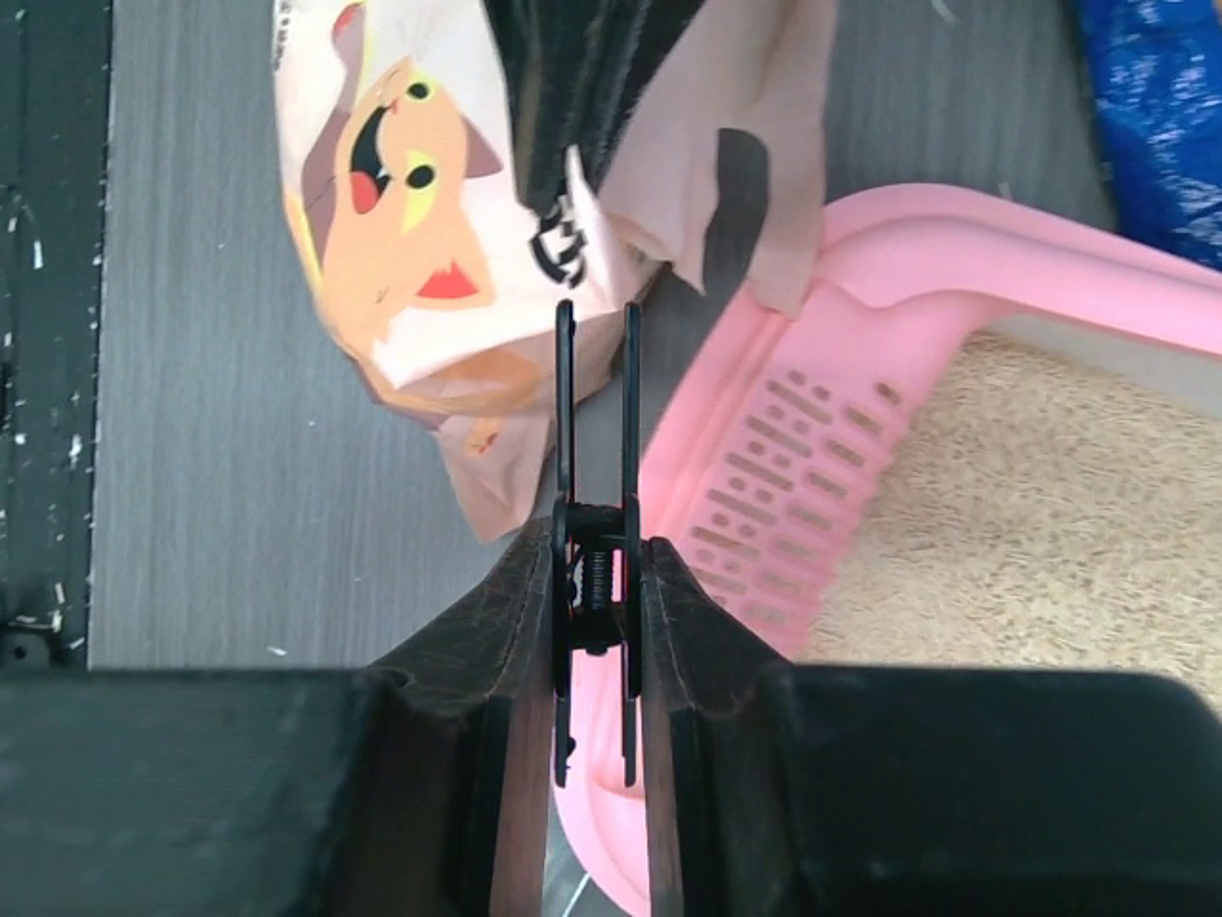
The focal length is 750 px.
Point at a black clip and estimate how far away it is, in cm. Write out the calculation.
Position in the image: (592, 621)
Endpoints: (552, 543), (638, 543)
Span in pixels = 638 - 552 = 86 px
Physical span ≈ 1.5 cm
Distance = focal length · physical span / span in pixels = 750 · 1.5 / 86 = 13.1 cm
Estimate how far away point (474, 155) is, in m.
0.210
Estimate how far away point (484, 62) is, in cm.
21.2
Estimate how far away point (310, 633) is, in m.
0.356
